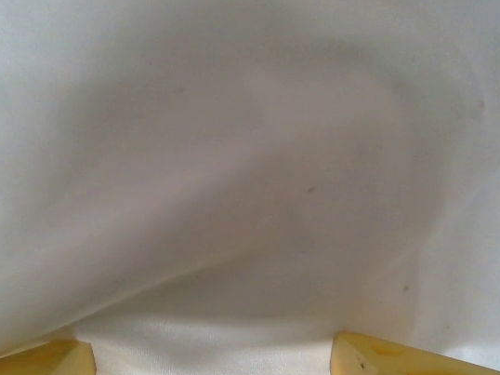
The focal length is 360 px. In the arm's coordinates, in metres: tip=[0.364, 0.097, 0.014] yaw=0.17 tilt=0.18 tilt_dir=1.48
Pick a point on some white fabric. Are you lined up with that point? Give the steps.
White fabric: at (196, 183)
Spot straight below the gripper: (212, 345)
Error right in the picture: about -0.003 m
Error up in the picture: about 0.044 m
Picture right, in the arm's axes = (cos(yaw), sin(yaw)) = (cos(0.17), sin(0.17)) = (0.986, 0.169)
Picture up, in the arm's axes = (-sin(yaw), cos(yaw)) = (-0.169, 0.986)
Move = error right * picture right + error up * picture up = -0.003 * (0.986, 0.169) + 0.044 * (-0.169, 0.986) = (-0.010, 0.043) m
Target = tip + move = (0.364, 0.097) + (-0.010, 0.043) = (0.354, 0.140) m
Distance to move = sqrt((-0.010)^2 + 0.043^2) = 0.044 m
Lined up (within 0.02 m)? 0.044 >= 0.02, so no
